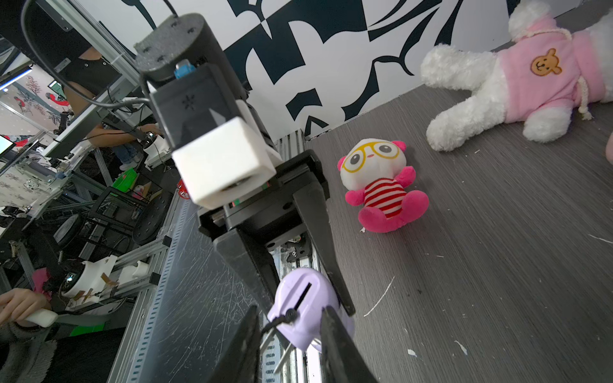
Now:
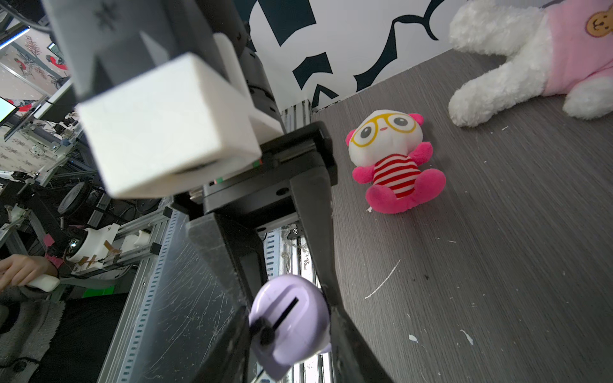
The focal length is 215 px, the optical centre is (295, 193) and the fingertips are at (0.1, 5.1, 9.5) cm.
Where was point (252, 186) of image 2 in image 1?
[263, 204]
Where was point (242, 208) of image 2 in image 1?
[256, 224]
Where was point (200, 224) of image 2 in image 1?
[226, 238]
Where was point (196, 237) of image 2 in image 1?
[223, 249]
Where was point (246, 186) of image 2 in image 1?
[258, 205]
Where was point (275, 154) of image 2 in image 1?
[278, 178]
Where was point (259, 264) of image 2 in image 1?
[273, 274]
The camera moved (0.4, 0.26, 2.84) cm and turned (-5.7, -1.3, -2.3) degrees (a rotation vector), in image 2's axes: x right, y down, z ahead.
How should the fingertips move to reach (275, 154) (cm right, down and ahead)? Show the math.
Match in image 1: (278, 178)
Lens distortion: small, but non-square pixels can throw off triangulation
Estimated depth ≈ 13.0 cm
Right of the camera ≈ -1.2 cm
Down from the camera ≈ -2.2 cm
Offset = (right, down, depth) - fingertips = (-1.2, -2.2, 13.0) - (0.1, 5.1, 9.5) = (-1.3, -7.3, 3.5) cm
Is that point where the fingertips would close? no
